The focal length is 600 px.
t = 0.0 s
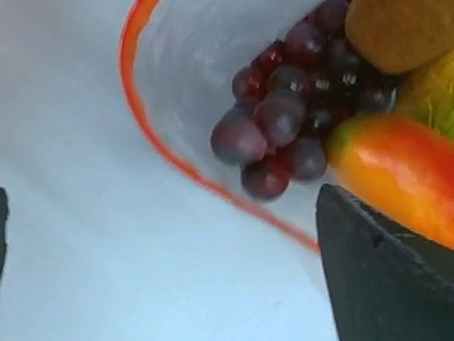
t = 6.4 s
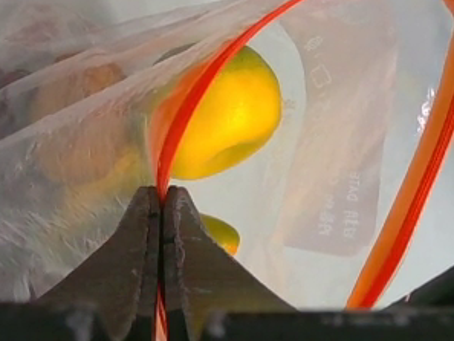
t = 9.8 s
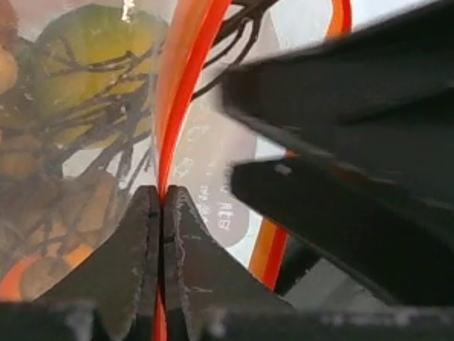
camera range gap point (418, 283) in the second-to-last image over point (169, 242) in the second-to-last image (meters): 0.436
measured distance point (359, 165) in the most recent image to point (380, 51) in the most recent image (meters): 0.034
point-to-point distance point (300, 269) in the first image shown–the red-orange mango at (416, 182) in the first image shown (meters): 0.132
